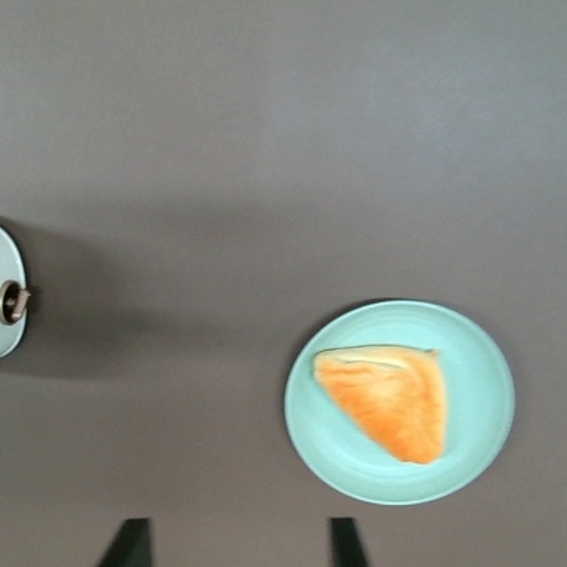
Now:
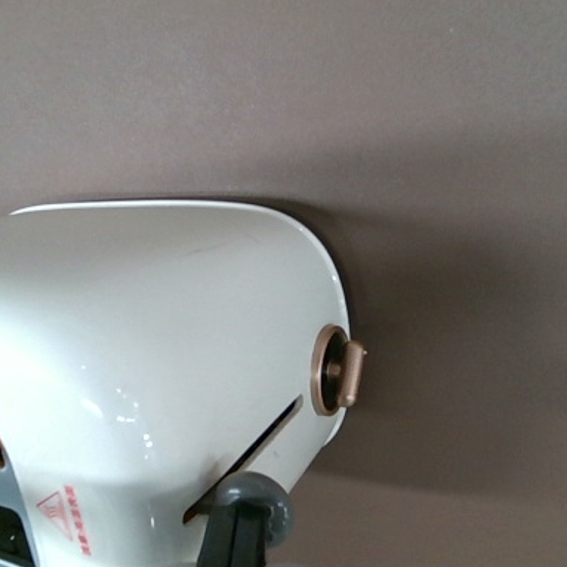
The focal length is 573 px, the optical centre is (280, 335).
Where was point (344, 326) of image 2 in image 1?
[21, 283]
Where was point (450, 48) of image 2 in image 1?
[77, 157]
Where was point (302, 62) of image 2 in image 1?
[7, 148]
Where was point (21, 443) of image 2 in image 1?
out of view
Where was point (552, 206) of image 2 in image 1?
[122, 235]
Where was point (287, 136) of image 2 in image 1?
out of view
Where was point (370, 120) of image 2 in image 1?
[41, 183]
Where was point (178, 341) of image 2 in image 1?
out of view
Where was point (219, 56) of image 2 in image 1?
out of view
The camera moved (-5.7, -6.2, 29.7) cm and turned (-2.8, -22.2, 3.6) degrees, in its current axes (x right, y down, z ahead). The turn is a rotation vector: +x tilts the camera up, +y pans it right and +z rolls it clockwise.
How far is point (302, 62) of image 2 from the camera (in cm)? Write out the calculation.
Match in image 1: (7, 148)
Lens distortion: small
With the camera's turn undone = (7, 148) rotated by (2.8, 22.2, -3.6) degrees = (234, 146)
Shift in y = 146 - 62 = 84 px
Pixels from centre = 146 - 335 = -189 px
Depth = (focal length · move down - pixels from centre · move ahead) / shift = (573 · (-6.2) - (-189) · 29.7) / 84 = (-3552.6 - (-5613.3)) / 84 = 2060.7 / 84 = 24.5 cm
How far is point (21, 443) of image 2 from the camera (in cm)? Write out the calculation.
Match in image 1: out of view, so can't triangulate
Depth by eye ≈ 15.8 cm
